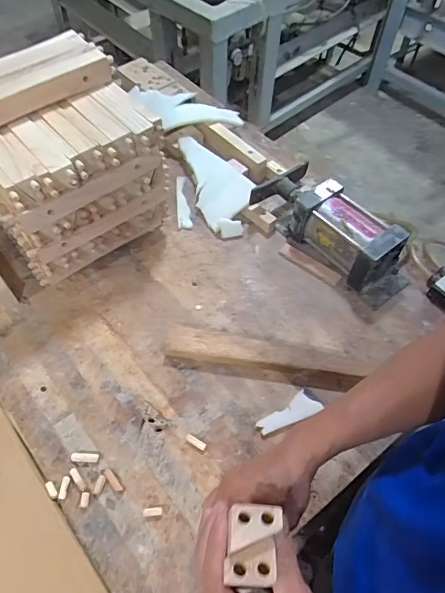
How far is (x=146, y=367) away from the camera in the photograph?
706 millimetres

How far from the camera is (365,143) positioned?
2284 mm

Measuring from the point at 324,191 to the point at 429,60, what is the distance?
196.9cm

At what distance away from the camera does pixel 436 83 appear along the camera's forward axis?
2357 millimetres

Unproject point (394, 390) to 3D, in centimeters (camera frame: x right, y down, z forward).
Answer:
(18.2, 10.0, 45.8)

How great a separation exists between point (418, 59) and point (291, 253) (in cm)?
202.7

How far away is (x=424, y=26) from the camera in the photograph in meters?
2.141

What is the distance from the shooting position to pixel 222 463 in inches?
24.69

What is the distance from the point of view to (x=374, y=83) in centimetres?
243.1

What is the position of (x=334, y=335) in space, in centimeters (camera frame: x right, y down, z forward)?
(19.2, 6.9, 75.0)

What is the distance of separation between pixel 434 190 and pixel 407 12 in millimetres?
809

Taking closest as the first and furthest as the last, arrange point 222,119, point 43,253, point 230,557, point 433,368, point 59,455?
point 230,557
point 433,368
point 59,455
point 43,253
point 222,119

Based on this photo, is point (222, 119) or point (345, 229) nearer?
point (345, 229)

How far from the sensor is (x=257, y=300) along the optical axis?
78.6 cm

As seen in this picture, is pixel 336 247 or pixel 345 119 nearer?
pixel 336 247

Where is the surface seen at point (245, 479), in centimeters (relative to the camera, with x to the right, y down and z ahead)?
(2.4, 19.8, 45.5)

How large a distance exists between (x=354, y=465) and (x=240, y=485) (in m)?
0.253

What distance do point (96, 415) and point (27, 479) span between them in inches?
5.14

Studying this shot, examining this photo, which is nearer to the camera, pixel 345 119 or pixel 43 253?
pixel 43 253

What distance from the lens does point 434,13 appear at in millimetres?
2068

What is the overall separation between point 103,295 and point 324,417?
0.476m

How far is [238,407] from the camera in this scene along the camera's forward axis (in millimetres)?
673

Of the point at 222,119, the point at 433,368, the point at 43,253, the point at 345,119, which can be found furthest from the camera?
the point at 345,119
